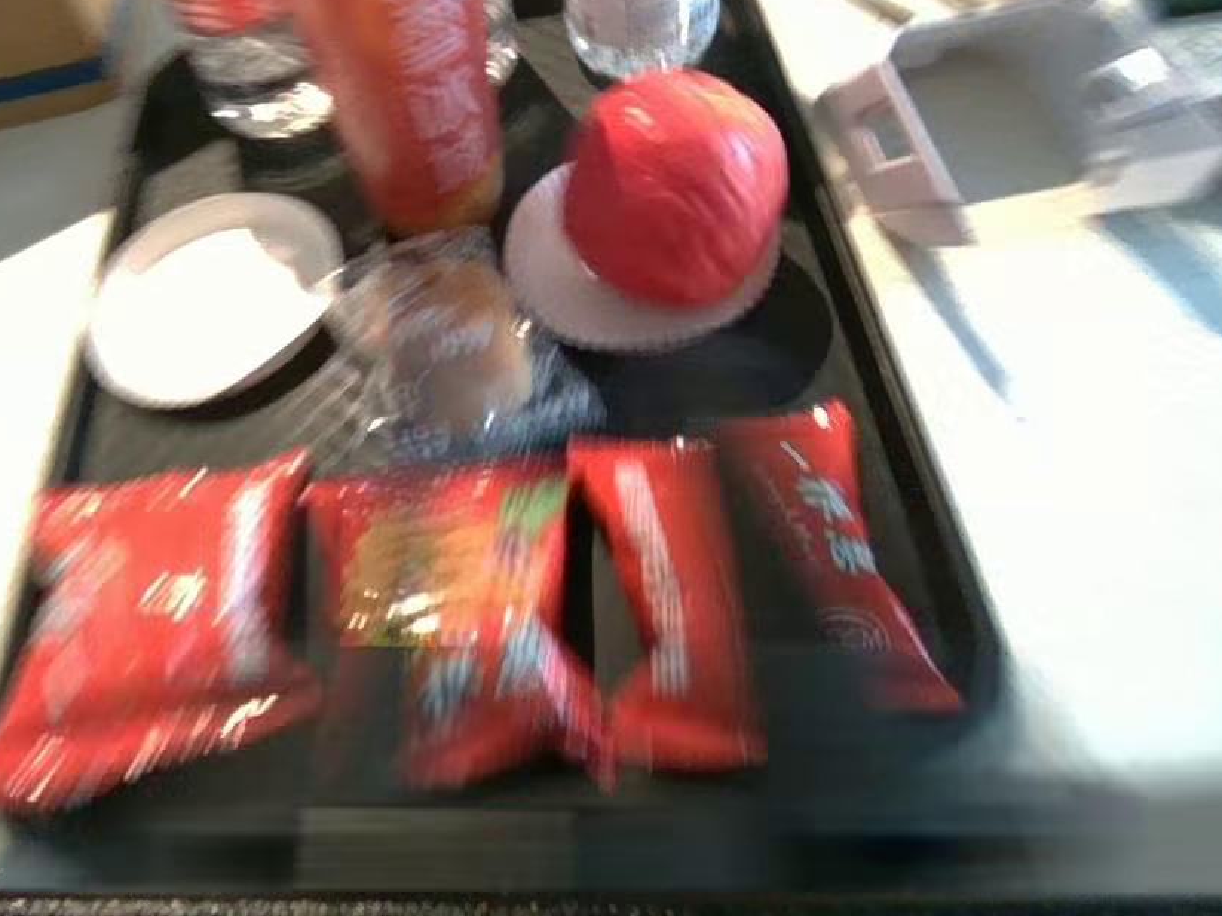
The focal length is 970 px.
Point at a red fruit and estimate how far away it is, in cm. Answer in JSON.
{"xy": [677, 183], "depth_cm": 30.0}
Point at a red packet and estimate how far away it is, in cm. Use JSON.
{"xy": [796, 453], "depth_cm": 30.6}
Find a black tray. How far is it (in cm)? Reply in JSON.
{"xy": [802, 354], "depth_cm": 34.5}
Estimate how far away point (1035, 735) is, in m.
0.259
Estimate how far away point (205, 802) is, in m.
0.291
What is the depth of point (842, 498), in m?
0.297
